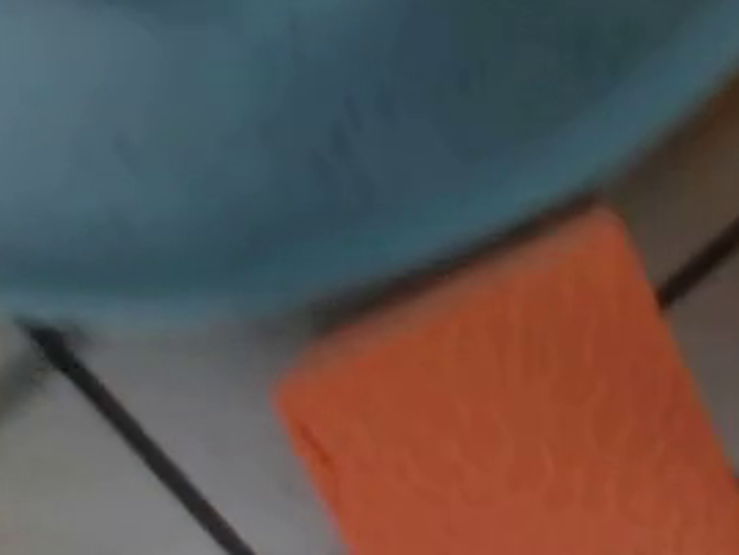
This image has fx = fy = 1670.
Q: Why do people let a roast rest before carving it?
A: Resting helps the meat hold on to its juices when it's cut.
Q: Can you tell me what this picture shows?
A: It's a blurry close-up of an orange block next to a large, rounded blue object, on a pale surface crossed by dark lines.
Q: Report the depth value at the point at (311,413). In metres, please.
A: Approx. 0.165 metres
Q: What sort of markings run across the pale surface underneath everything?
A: It has straight dark lines running across it.
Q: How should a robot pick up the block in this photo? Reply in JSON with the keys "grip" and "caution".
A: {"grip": "Close the jaws on two opposite sides of the block and lift straight up.", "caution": "Avoid bumping the rounded blue object right beside it."}
Q: How far back from the lens is the orange block seen at (528,449) in metres?
A: Approx. 0.164 metres
